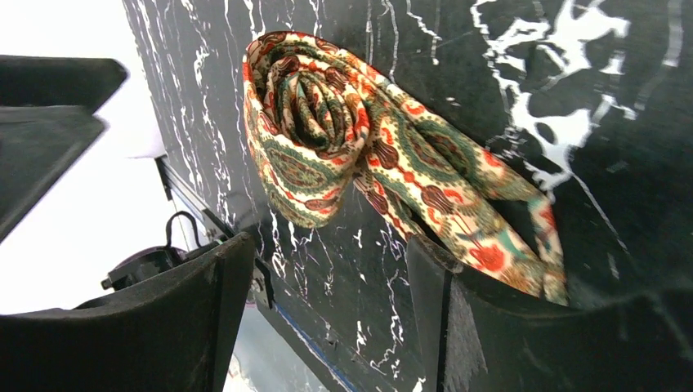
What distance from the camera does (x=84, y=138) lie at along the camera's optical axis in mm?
146

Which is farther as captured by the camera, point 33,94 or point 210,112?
point 210,112

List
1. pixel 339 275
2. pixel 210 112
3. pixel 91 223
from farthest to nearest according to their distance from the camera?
pixel 91 223 → pixel 210 112 → pixel 339 275

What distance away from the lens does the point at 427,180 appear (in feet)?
0.55

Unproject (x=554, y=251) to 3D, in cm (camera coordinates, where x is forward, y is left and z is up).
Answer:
(14.2, -8.4, -2.1)

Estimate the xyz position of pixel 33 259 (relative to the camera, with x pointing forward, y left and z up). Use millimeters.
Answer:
(611, 547, -104)

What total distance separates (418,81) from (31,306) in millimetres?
809

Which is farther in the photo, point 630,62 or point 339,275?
point 339,275

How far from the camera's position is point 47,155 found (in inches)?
5.64

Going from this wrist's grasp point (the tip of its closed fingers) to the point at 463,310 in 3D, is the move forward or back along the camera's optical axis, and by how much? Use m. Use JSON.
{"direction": "back", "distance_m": 0.069}

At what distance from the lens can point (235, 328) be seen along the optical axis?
12.5 cm

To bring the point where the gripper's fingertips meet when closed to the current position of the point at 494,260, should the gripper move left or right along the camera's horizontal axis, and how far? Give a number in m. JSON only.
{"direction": "right", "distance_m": 0.074}

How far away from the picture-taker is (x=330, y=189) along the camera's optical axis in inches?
6.75

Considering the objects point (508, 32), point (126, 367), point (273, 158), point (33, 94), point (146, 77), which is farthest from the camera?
point (146, 77)

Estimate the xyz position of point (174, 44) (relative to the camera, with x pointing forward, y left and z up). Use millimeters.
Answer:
(403, 198, 178)

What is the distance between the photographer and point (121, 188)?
661 millimetres

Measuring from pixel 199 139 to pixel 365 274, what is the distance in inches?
12.18

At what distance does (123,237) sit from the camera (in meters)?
0.70

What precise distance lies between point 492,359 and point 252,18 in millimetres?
270

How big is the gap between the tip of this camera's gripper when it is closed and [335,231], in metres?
0.12

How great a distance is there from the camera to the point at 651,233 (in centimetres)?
11.7

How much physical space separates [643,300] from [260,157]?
0.590ft

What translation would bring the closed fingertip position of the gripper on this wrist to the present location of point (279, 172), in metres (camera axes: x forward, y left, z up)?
(0.027, 0.026, 0.031)

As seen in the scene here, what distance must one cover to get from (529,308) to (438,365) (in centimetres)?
4.4

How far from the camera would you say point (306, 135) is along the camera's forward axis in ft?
0.59

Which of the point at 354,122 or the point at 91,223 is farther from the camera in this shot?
the point at 91,223

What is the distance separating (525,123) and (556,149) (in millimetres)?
15
